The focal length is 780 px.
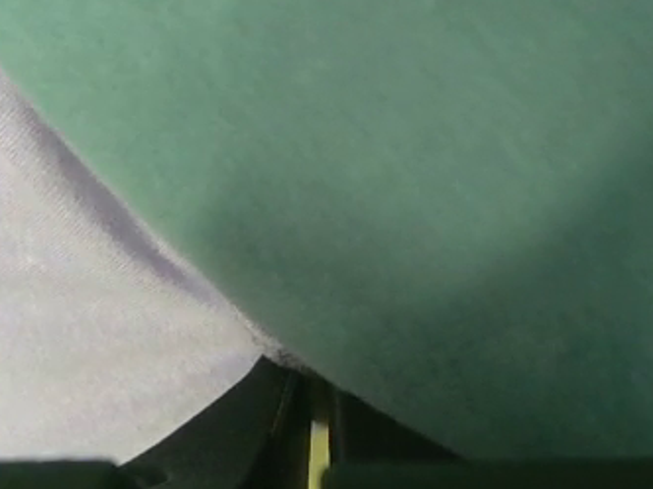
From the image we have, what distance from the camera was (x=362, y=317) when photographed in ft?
0.406

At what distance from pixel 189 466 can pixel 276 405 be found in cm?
2.2

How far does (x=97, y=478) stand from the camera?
1.52 inches

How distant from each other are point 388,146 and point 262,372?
0.039 metres

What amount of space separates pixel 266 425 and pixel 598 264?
0.176ft

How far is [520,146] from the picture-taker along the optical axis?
114 mm

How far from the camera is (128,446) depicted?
0.164 metres

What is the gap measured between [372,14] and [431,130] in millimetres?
21

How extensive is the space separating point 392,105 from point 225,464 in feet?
0.207

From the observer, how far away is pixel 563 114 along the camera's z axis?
11.2 centimetres

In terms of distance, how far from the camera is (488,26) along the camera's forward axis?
0.116 m

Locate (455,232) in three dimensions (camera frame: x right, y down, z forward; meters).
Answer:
(0.020, -0.002, 0.117)

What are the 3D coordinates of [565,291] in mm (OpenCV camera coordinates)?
(35, 7, 113)

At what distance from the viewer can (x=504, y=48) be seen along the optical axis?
0.115 m

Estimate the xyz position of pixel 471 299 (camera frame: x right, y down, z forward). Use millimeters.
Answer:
(22, 8, 117)

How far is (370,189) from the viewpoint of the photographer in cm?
12.2

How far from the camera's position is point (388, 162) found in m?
0.120

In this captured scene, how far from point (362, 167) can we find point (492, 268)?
0.084ft
